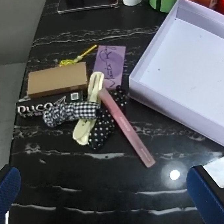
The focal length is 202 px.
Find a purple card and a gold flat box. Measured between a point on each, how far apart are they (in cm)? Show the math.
Purple card: at (111, 66), depth: about 33.5 cm
Gold flat box: at (57, 82), depth: about 31.0 cm
Difference in the image plane: about 9.1 cm
Depth difference = 33.5 - 31.0 = 2.5 cm
Straight-line distance = sqrt(difference in the image plane^2 + depth difference^2) = sqrt(9.1^2 + 2.5^2) = 9.4 cm
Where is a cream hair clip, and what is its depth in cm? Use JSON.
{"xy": [83, 131], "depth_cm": 28.1}
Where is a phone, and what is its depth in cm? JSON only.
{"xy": [86, 1], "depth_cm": 43.3}
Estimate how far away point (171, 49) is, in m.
0.35
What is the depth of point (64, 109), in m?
0.29
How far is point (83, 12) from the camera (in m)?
0.42
